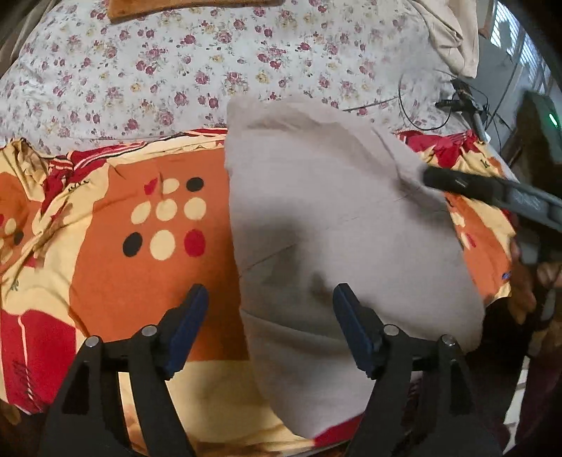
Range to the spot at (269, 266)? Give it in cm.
15.5 centimetres

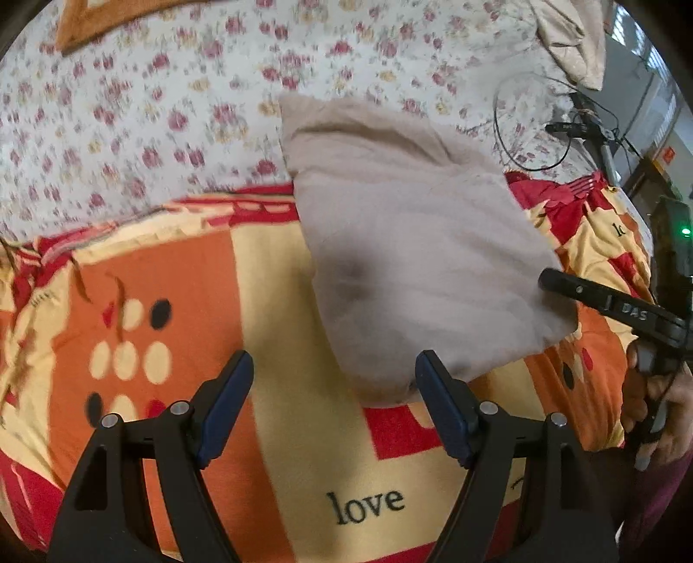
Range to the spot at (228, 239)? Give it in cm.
27.7 centimetres

